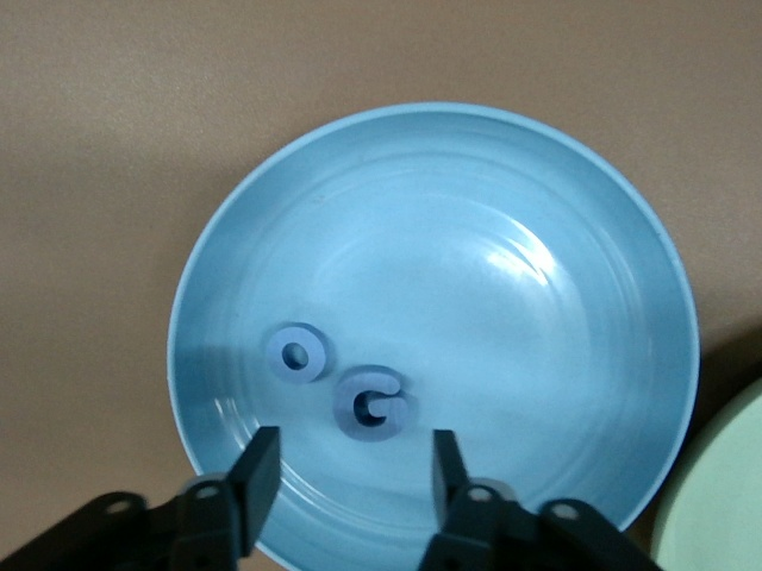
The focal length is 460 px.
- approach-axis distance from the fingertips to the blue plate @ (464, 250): 26 millimetres
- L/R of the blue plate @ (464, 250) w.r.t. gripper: right
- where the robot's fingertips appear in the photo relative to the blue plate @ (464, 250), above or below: below
